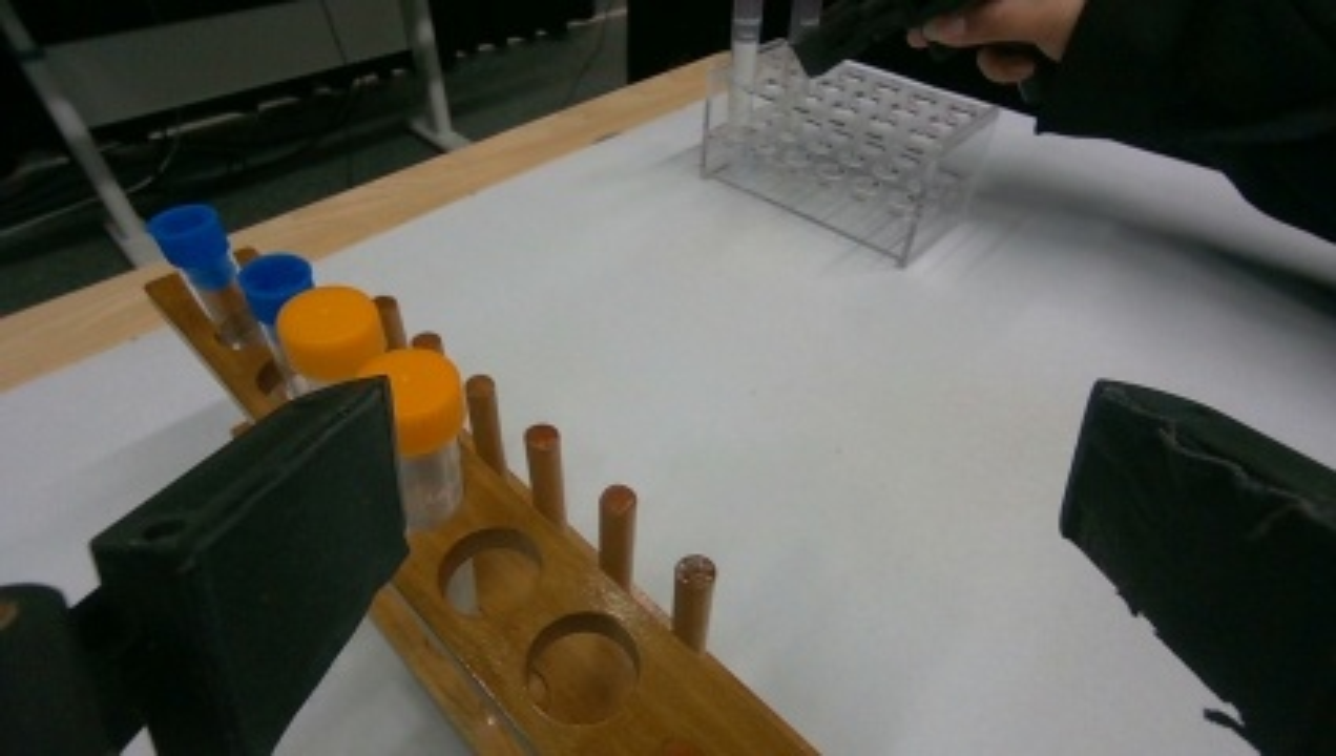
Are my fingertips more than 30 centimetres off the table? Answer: No
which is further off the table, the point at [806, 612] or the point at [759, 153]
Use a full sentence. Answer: The one that's higher is the point at [759, 153].
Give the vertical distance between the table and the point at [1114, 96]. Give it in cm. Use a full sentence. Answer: Measured up from the table, the point at [1114, 96] is at 8.6 centimetres.
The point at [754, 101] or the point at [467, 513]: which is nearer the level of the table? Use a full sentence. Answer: Of the point at [754, 101] and the point at [467, 513], the point at [754, 101] is lower.
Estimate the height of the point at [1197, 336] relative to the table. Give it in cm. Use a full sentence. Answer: Measured up from the table, the point at [1197, 336] is at 0.0 centimetres.
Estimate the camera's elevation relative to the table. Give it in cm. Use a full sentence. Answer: The camera is 22.2 centimetres above the table.
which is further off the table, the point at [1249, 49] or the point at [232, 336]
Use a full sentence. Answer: Of the point at [1249, 49] and the point at [232, 336], the point at [1249, 49] is higher.
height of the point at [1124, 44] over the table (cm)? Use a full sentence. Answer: The point at [1124, 44] is 11.2 centimetres above the table.
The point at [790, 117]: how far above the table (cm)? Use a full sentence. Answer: The point at [790, 117] is 6.0 centimetres above the table.
